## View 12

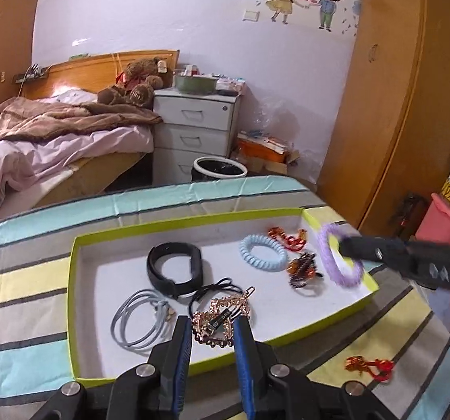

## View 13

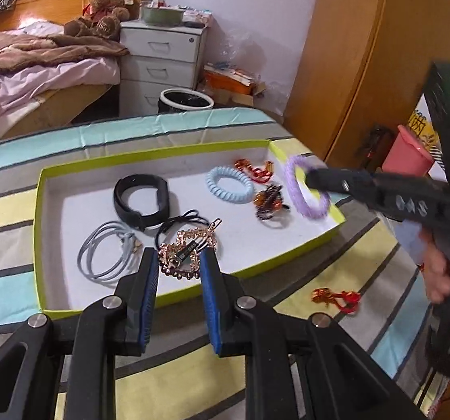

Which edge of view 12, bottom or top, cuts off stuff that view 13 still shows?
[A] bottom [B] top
[A] bottom
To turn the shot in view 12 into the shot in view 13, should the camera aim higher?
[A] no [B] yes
[A] no
